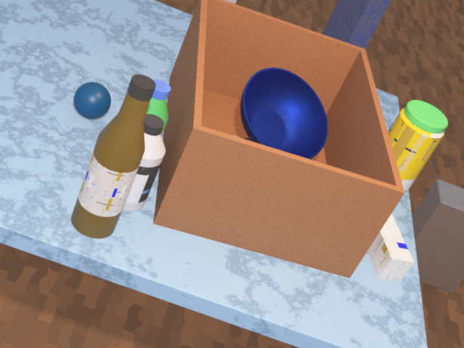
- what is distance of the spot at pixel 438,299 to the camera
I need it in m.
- About 2.62 m
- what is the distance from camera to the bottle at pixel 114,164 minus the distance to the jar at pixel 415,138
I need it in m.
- About -0.36 m
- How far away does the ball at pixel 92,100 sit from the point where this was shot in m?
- About 1.22 m
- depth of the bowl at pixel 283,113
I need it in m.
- About 1.31 m
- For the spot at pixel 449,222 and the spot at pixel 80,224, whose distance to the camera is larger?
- The spot at pixel 449,222
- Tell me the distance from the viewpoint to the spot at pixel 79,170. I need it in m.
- About 1.15 m
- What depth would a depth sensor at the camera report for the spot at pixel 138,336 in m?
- About 2.06 m
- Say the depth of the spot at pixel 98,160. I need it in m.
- About 1.00 m
